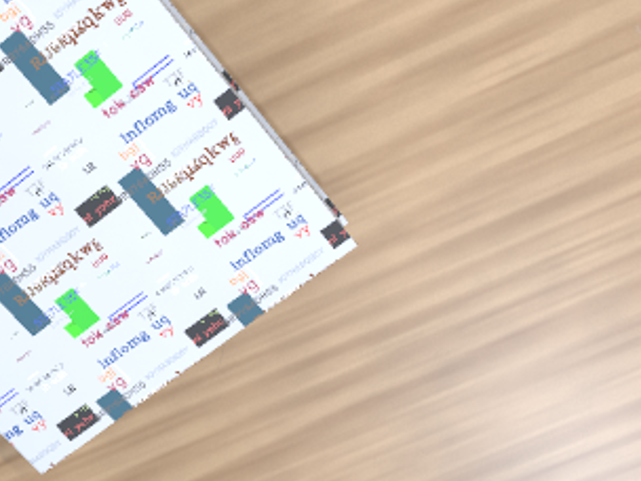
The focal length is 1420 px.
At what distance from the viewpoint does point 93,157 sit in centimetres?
43.7

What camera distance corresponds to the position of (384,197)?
47.7cm

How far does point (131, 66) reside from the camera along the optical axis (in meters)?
0.427

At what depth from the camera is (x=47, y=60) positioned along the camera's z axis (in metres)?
0.423

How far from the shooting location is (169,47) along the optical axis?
0.427 m

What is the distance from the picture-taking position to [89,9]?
41.9 centimetres

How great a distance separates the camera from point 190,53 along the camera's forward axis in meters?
0.428
